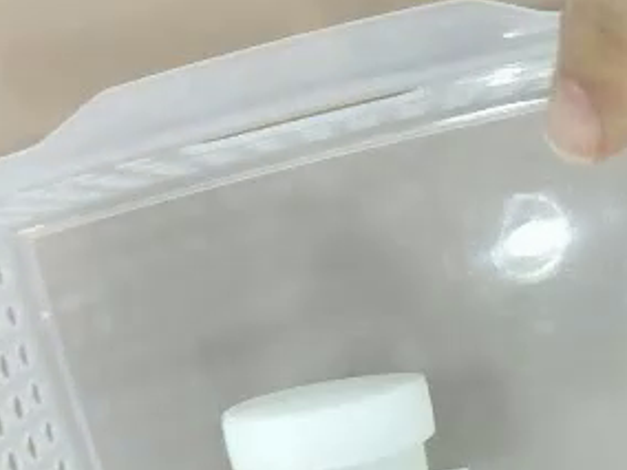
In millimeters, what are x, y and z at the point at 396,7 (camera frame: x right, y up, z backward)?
(22, 62, -210)

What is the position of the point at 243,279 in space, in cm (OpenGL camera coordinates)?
(-1.9, -1.2, -21.9)

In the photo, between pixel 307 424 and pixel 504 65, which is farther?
pixel 307 424

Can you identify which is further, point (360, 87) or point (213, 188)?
point (213, 188)

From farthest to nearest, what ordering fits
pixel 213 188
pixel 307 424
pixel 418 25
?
1. pixel 213 188
2. pixel 307 424
3. pixel 418 25

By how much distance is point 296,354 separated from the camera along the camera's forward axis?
0.725 feet

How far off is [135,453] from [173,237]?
66 mm

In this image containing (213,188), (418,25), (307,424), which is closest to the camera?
(418,25)

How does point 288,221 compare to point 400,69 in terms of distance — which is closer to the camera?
point 400,69

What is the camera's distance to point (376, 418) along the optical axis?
172mm

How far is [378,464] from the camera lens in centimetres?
17.2

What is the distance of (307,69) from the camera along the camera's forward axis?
0.467 ft

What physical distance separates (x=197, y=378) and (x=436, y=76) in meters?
0.118

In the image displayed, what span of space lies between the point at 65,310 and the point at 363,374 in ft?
0.286

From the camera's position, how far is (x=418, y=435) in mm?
179

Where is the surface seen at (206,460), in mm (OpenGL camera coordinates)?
(-32, -65, -226)

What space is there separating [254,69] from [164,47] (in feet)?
0.270

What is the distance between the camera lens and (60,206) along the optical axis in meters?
0.208

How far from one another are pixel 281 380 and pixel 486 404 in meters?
0.059

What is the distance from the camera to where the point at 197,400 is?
0.224m

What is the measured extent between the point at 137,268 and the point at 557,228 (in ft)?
0.382

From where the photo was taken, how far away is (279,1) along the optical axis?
8.35 inches

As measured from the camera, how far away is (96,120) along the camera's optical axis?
0.144 metres
